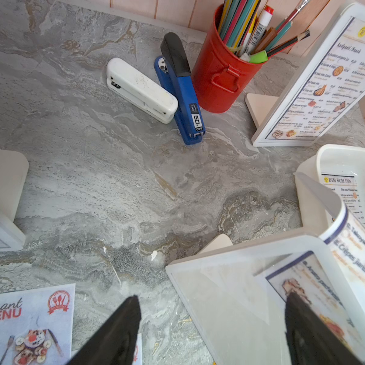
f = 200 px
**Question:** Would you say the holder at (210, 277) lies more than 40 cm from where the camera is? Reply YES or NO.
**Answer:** NO

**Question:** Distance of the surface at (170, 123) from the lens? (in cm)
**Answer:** The surface at (170, 123) sits about 33.9 cm away.

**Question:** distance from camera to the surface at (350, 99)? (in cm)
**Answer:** Estimated at 31.6 cm.

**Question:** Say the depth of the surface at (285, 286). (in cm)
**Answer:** About 13.6 cm.

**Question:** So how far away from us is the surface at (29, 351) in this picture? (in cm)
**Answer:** Around 23.1 cm.

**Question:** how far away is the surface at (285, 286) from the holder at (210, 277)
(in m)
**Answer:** That's roughly 0.083 m.

